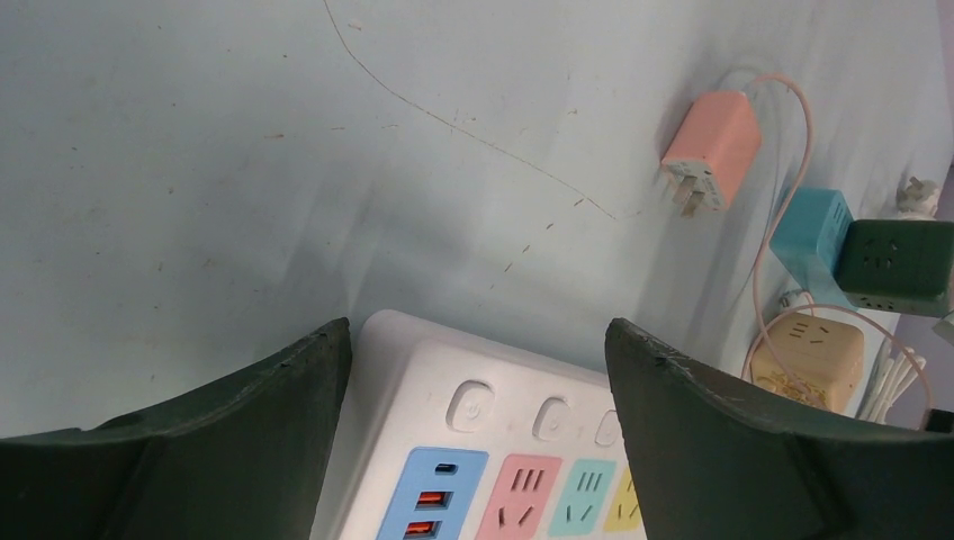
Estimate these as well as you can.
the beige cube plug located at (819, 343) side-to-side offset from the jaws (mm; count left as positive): -247
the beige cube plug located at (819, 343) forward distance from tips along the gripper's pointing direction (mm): 101
